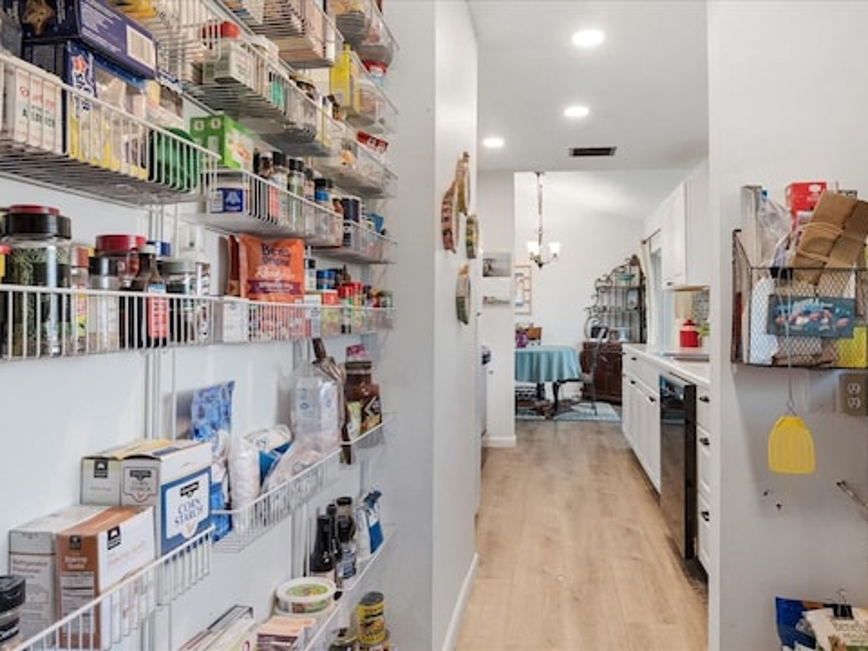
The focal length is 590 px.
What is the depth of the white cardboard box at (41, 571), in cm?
70.2
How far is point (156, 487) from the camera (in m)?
0.815
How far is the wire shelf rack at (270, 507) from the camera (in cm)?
110.4
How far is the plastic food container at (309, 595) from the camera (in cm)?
139.2
